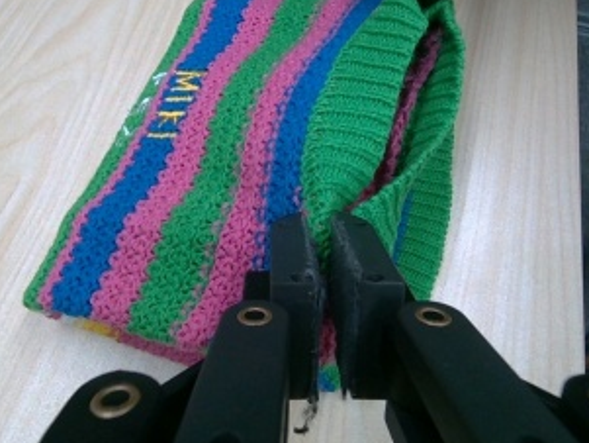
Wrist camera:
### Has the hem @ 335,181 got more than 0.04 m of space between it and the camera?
yes

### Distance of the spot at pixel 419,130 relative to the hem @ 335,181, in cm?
4.2 cm

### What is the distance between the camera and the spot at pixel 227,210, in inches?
4.4 in

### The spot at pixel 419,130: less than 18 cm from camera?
yes

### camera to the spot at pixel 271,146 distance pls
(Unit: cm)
11.6 cm

